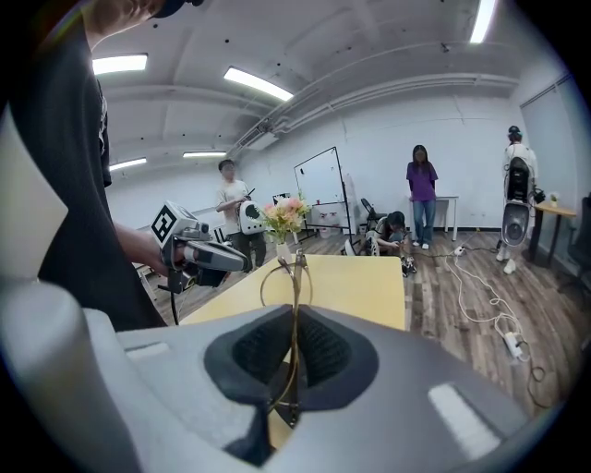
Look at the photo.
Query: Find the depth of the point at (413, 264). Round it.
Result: 1.4 m.
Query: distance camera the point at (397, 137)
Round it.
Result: 2.1 m.
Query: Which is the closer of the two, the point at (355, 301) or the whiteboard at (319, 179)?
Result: The point at (355, 301).
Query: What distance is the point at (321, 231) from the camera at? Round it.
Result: 3.4 m.
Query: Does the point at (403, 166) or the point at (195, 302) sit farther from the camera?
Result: The point at (403, 166).
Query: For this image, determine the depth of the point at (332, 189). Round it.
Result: 2.3 m.
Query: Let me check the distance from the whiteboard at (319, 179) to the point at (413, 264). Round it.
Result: 2.1 m.
